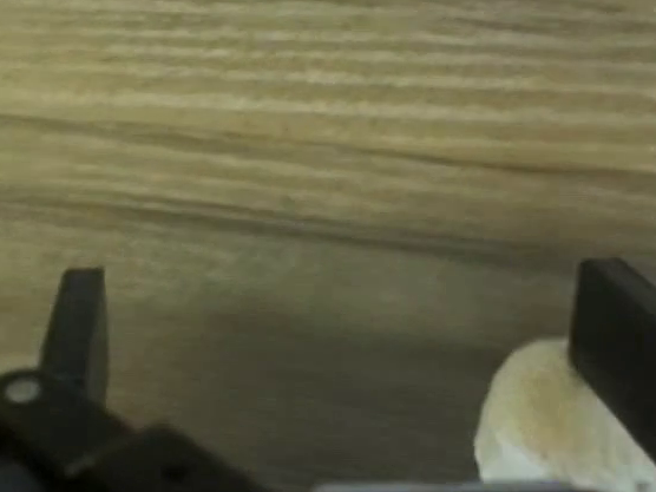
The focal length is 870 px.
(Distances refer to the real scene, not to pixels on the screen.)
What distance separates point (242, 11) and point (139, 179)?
4.8 centimetres

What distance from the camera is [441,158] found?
0.197 m

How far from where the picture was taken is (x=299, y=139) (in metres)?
0.199

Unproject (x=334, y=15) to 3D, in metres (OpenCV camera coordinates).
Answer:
(0.001, -0.050, 0.188)

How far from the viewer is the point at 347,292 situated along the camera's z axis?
0.690ft

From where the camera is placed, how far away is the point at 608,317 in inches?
6.13

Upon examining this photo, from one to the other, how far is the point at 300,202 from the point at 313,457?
6.8cm

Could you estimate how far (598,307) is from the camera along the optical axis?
159 mm

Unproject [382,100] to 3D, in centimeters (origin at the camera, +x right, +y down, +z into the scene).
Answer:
(1.2, -3.2, 19.4)

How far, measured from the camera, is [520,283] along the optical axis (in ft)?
0.670

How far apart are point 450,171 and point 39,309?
0.365ft

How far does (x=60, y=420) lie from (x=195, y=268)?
0.110 meters

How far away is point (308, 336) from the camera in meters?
0.216

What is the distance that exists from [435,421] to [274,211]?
65 millimetres

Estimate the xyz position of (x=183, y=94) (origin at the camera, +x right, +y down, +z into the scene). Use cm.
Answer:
(-3.4, -3.5, 19.8)

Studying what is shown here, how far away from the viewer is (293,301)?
21.3 centimetres

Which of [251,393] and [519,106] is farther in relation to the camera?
[251,393]

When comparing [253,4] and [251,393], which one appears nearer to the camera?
[253,4]

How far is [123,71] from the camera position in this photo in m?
0.198

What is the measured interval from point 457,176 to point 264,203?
45mm
